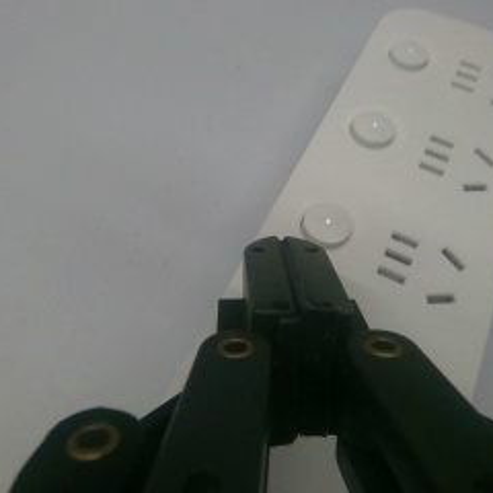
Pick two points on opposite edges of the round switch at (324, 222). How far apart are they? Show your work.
Actual size ≈ 1.5 cm
Opposite edges: (309, 207), (343, 241)
Apparent size = √((343 − 309)² + (241 − 207)²) = 48 px
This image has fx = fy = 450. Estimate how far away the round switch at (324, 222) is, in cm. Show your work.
Distance from the camera = focal length × actual size ÷ apparent size = 450 × 1.5 ÷ 48 = 14.1 cm
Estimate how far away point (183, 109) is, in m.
0.203
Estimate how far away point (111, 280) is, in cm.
16.1
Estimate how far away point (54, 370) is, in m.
0.144
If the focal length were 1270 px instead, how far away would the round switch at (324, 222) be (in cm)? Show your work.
Distance from the camera = focal length × actual size ÷ apparent size = 1270 × 1.5 ÷ 48 = 39.7 cm
